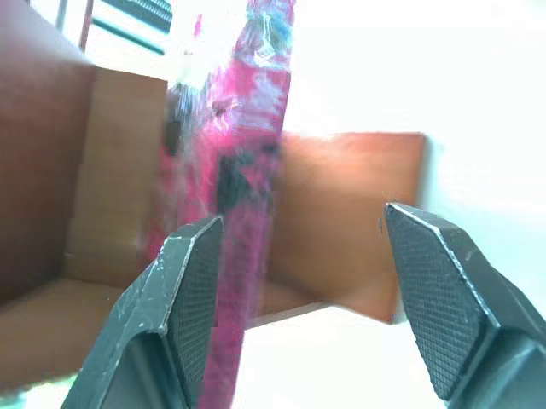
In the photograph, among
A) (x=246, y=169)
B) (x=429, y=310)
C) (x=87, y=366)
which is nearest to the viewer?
(x=87, y=366)

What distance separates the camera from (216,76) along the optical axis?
0.480ft

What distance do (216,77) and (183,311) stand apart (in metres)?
0.11

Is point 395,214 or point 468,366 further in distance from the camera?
point 395,214

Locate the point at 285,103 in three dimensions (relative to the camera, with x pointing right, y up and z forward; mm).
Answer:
(5, 39, 127)

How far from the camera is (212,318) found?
0.09 metres

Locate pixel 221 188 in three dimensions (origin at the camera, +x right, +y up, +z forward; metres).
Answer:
(-0.019, 0.006, 0.123)

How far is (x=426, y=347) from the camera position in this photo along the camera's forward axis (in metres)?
0.08

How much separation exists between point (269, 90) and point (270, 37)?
0.069 ft

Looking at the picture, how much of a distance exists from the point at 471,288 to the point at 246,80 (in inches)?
3.89

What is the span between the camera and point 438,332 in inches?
2.94

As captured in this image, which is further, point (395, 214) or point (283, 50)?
point (283, 50)

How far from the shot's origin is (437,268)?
0.245 ft

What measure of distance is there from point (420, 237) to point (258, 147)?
0.07 m

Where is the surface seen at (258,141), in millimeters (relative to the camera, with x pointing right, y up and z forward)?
(-6, 24, 125)

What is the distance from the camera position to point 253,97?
0.12 meters

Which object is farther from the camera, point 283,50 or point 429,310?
point 283,50

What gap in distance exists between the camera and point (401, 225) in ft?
0.32

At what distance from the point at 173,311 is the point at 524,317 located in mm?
65

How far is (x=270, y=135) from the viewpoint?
12.6 cm

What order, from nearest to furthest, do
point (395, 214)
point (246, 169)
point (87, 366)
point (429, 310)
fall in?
point (87, 366), point (429, 310), point (395, 214), point (246, 169)

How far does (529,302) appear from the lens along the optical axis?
0.210ft

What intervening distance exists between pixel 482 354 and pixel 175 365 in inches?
2.32
